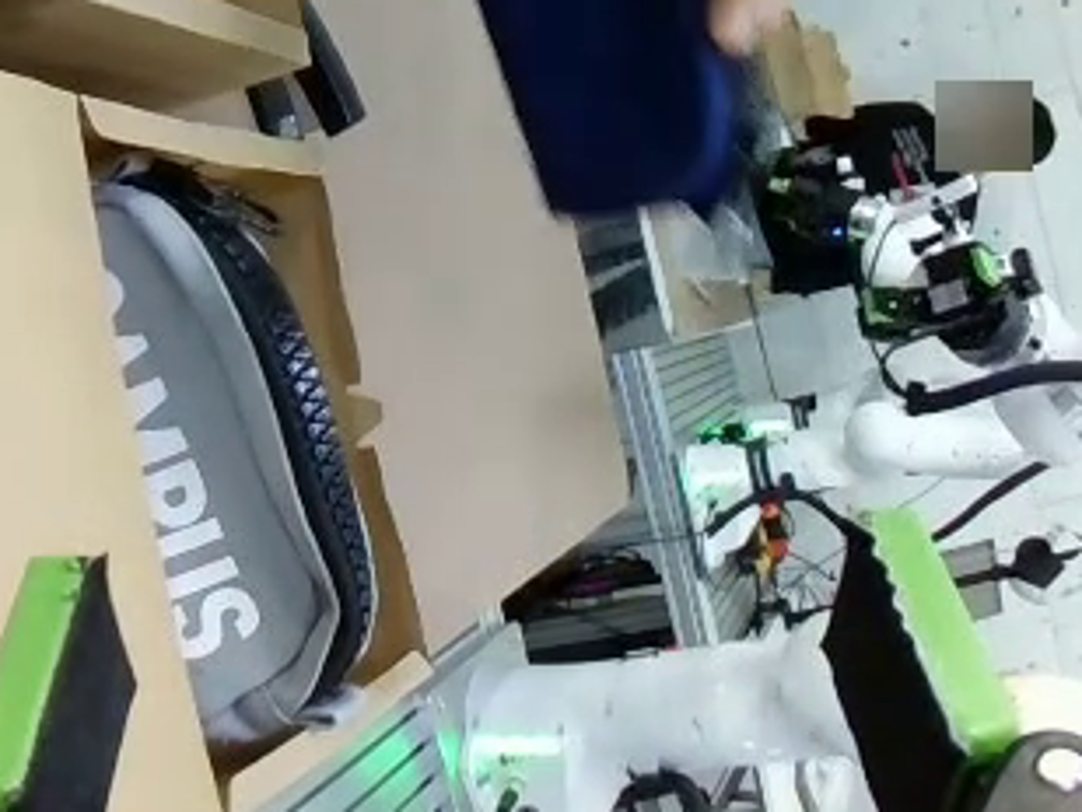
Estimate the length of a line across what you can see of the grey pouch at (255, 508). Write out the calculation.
True size ≈ 20.4 cm
Edges: (184, 177), (302, 721)
Size in the image = √((302 - 184)² + (721 - 177)²) = 557 px
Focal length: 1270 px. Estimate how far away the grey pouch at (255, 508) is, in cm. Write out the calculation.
Depth = focal length · true size / size in the image = 1270 · 20.4 / 557 = 46.5 cm
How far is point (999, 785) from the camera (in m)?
0.087
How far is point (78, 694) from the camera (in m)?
0.121
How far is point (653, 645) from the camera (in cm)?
213.9
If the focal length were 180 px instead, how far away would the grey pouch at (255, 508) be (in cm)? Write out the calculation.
Depth = focal length · true size / size in the image = 180 · 20.4 / 557 = 6.6 cm
